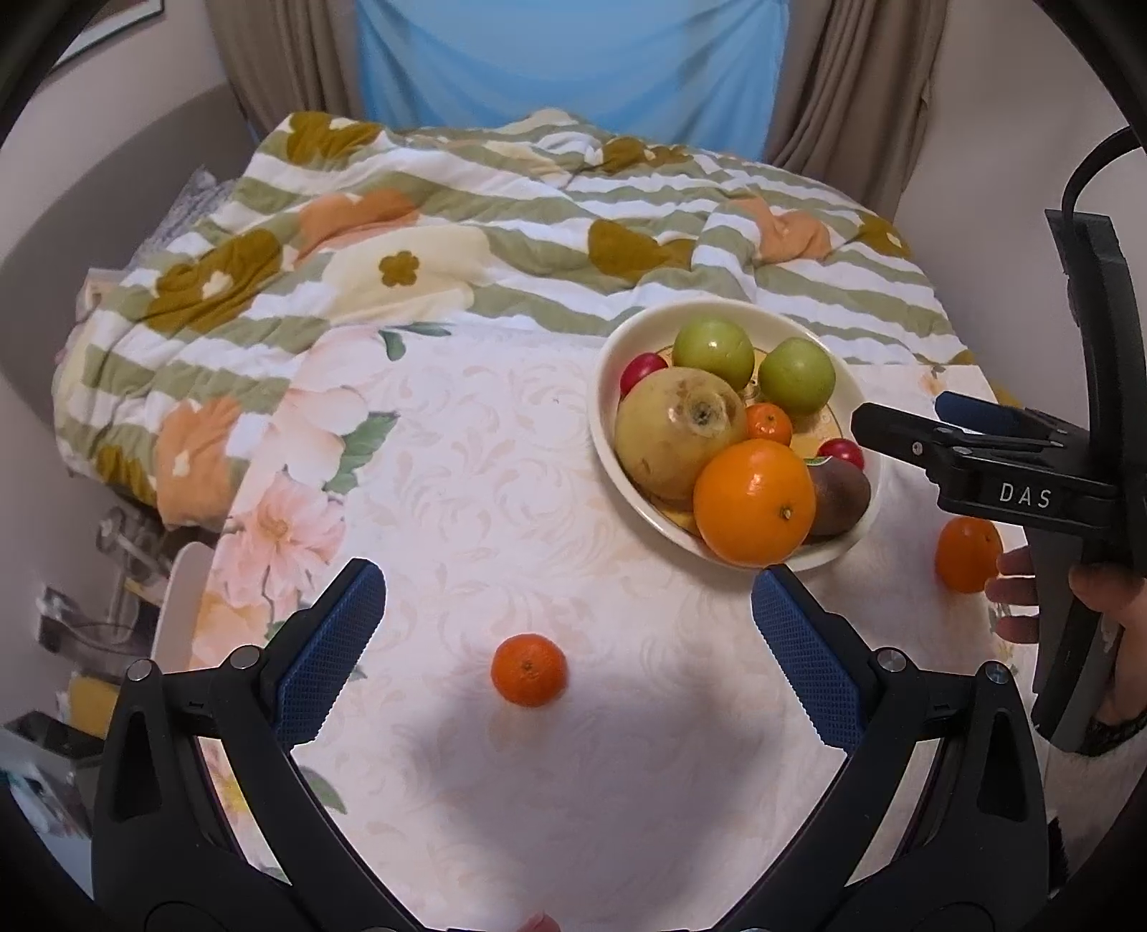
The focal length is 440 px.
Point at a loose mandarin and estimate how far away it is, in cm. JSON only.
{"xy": [529, 671], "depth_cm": 17.6}
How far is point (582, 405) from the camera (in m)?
0.29
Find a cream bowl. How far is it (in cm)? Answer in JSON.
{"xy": [609, 359], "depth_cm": 26.9}
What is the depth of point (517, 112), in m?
1.13
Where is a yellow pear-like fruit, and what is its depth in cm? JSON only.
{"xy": [674, 437], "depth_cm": 20.7}
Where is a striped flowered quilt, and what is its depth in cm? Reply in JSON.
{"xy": [445, 236], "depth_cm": 63.0}
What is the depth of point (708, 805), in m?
0.16
